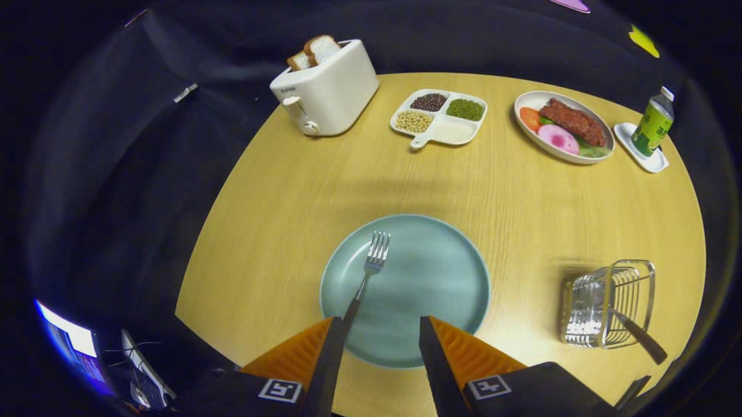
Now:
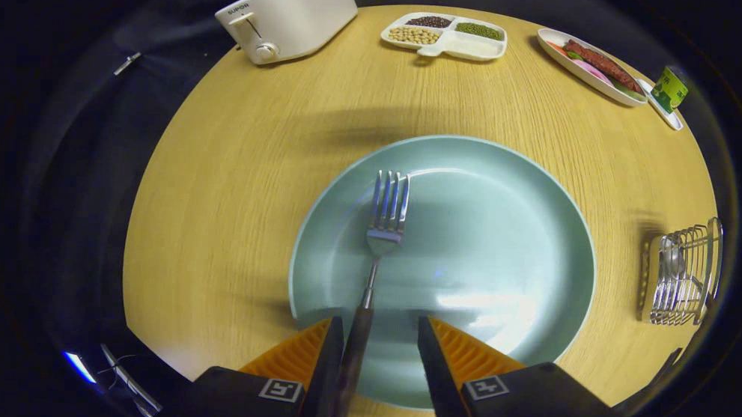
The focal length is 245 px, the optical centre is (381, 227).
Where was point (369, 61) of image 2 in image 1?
[381, 144]
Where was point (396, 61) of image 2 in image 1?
[399, 146]
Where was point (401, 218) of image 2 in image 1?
[383, 258]
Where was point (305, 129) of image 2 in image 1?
[337, 197]
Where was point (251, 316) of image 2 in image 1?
[291, 305]
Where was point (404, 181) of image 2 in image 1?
[388, 237]
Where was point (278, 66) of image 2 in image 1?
[320, 138]
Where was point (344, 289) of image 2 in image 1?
[348, 291]
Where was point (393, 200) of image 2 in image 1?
[380, 247]
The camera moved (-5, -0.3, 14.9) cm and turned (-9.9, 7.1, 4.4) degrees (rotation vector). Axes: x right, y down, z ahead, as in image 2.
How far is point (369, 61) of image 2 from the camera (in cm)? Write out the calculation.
Same point in image 1: (381, 144)
Lens distortion: too large to triangulate
Depth by eye ≈ 23.5 cm
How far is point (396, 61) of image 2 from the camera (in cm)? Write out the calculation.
Same point in image 1: (399, 146)
Lens distortion: too large to triangulate
Depth by eye ≈ 22.8 cm
